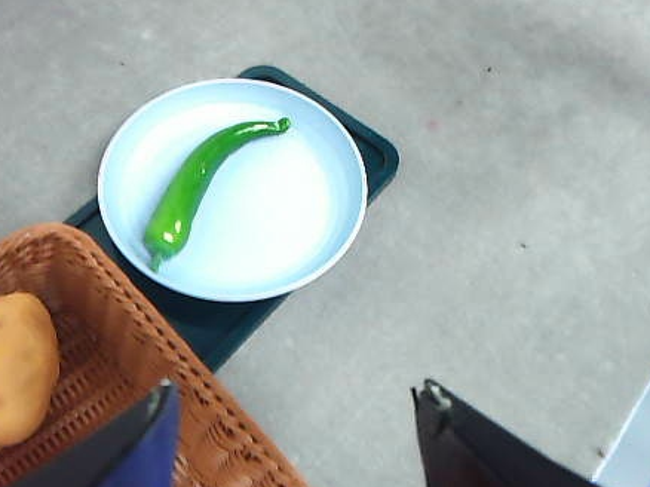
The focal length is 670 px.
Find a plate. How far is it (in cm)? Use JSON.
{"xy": [279, 216], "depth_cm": 52.0}
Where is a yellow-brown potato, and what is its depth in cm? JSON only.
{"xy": [2, 360], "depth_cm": 38.5}
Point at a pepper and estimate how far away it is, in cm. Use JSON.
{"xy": [166, 230], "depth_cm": 48.3}
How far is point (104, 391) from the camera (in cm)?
44.0
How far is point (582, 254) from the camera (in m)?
0.52
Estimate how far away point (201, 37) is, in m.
0.60
